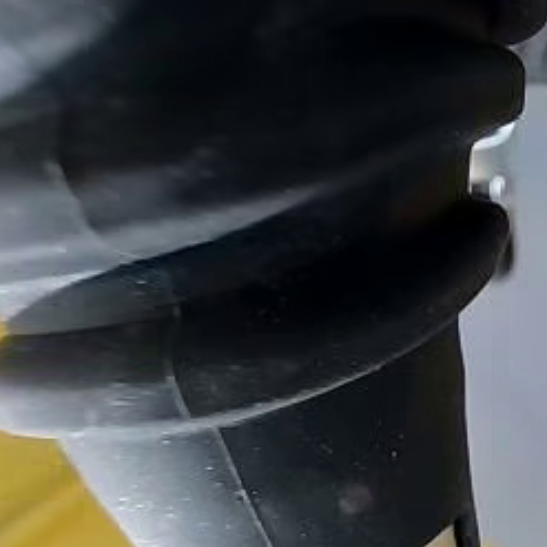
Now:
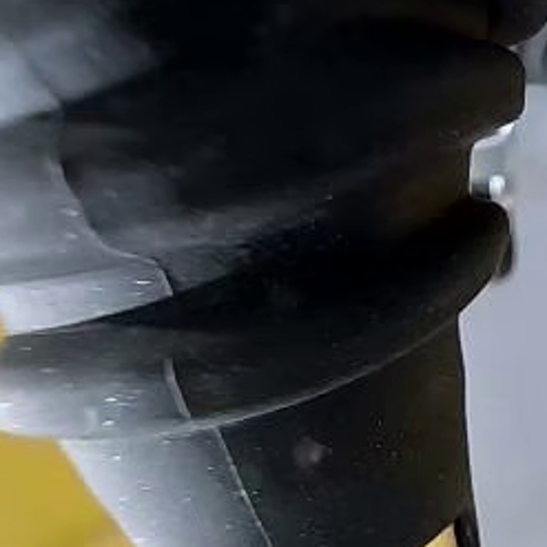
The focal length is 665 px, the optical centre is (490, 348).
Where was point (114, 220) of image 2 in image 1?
on the gripper
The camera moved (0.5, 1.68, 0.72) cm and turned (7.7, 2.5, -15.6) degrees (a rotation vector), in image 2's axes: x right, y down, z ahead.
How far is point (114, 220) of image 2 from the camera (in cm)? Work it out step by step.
Match in image 1: it moves with the camera, so can't triangulate
Estimated depth ≈ 5.3 cm
